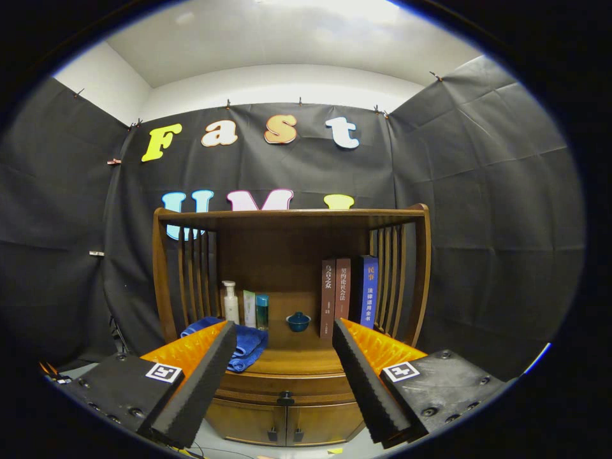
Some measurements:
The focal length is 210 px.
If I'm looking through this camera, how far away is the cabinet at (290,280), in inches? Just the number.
27.3
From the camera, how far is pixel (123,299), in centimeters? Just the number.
85.3
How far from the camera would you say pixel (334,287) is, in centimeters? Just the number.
52.4
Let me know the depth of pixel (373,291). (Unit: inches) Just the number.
19.9
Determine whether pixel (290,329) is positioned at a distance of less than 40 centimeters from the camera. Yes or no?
no
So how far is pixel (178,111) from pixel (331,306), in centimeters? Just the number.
183.4
